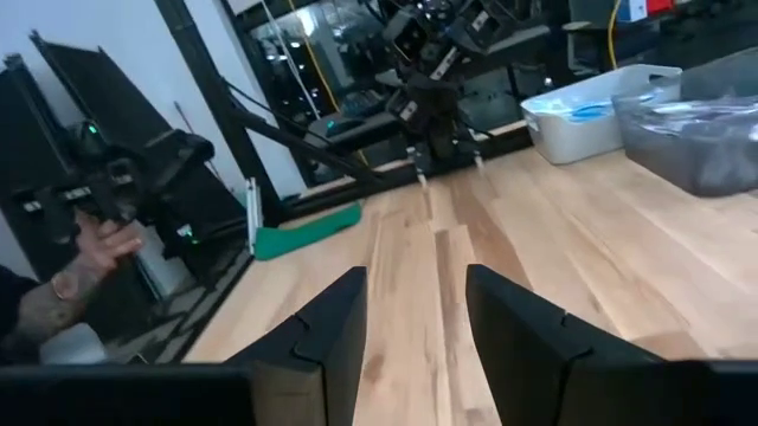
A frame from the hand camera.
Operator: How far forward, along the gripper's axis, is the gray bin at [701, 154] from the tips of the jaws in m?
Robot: 0.278 m
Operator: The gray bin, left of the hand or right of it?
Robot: Right
